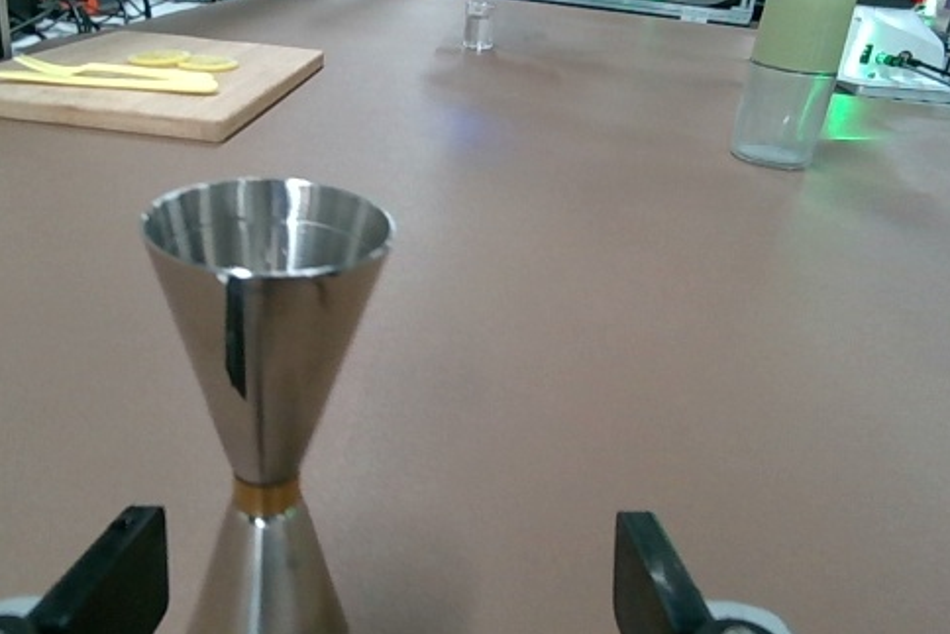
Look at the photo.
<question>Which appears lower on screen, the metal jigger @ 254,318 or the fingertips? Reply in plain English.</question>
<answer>In the frame, the fingertips appear lower than the metal jigger @ 254,318.</answer>
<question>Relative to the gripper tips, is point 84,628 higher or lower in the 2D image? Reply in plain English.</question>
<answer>In the 2D image, point 84,628 appears lower than the gripper tips.</answer>
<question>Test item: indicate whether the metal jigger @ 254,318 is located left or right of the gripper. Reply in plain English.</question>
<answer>From the hand's current position, the metal jigger @ 254,318 is to the left.</answer>
